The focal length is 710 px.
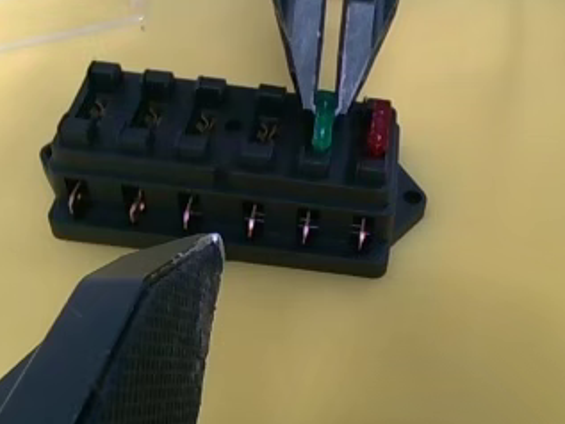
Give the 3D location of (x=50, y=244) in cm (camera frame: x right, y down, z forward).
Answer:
(-6.7, 0.9, 21.1)

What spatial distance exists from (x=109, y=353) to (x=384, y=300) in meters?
0.129

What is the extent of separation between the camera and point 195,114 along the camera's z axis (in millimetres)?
191

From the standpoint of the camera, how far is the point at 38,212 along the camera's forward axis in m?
0.218

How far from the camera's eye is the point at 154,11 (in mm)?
264

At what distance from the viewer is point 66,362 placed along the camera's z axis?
0.068 m

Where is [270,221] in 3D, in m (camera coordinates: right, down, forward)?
(-0.003, 0.002, 0.187)

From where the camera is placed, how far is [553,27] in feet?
0.825

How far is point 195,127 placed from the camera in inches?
7.47

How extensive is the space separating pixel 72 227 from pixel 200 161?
43 mm

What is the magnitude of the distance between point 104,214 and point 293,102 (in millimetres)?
60

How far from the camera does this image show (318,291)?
0.193m

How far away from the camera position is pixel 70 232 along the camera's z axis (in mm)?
199

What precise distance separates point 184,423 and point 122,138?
0.357ft

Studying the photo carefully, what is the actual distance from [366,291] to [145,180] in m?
0.066

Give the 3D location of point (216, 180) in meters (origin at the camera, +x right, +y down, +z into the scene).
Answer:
(-0.017, -0.008, 0.182)

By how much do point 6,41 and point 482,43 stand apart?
171 millimetres

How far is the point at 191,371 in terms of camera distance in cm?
9.4
